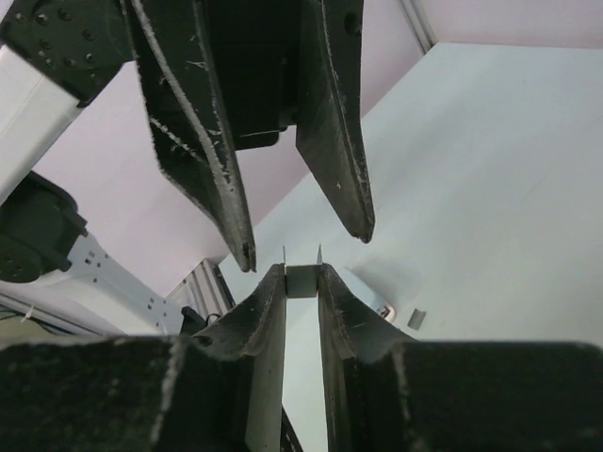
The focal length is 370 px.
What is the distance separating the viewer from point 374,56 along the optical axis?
2.616 ft

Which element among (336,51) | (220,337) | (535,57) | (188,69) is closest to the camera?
(220,337)

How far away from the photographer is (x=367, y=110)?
851mm

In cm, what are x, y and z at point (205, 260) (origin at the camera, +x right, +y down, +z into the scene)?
(-23.0, 7.3, 85.0)

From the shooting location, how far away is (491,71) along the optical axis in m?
0.635

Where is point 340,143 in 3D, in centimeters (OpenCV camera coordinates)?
(1.3, -3.3, 14.1)

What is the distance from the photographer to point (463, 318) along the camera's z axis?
0.427 metres

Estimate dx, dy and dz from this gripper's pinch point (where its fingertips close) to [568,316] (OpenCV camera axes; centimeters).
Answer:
(26.4, 7.1, 21.5)

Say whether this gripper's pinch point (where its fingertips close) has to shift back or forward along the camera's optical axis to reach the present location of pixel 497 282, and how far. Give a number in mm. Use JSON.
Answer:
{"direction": "forward", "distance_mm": 276}

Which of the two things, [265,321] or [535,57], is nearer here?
[265,321]

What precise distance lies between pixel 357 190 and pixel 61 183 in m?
0.722

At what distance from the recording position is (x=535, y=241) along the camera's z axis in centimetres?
42.5

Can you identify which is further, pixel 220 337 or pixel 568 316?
pixel 568 316

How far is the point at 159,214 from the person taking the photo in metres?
0.776

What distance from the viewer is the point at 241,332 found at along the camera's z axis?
79 mm

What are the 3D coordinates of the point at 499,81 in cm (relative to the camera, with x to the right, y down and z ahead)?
(32.3, -24.6, 60.8)

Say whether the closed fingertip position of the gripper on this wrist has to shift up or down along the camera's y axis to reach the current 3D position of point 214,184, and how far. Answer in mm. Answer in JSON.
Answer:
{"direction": "up", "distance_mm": 33}

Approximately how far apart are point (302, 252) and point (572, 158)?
0.421 metres

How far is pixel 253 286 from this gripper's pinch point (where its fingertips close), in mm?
566

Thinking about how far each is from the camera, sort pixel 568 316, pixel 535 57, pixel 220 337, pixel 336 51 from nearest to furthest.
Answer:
pixel 220 337, pixel 336 51, pixel 568 316, pixel 535 57

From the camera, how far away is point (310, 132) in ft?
0.545

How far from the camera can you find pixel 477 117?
592mm

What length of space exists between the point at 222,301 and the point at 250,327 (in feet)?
2.182

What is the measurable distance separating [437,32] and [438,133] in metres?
0.312

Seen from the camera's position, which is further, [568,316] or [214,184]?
[568,316]

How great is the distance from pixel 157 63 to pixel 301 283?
0.091m

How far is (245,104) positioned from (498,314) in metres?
0.373
